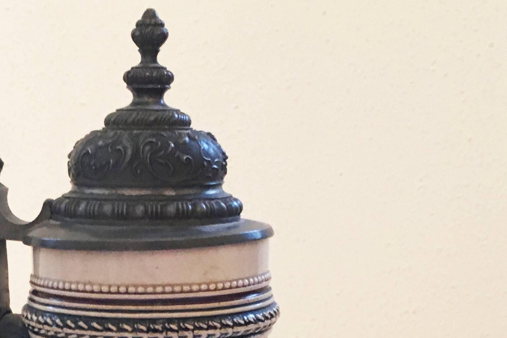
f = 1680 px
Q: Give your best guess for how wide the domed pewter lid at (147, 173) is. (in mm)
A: 80
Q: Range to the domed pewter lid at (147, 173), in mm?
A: 561
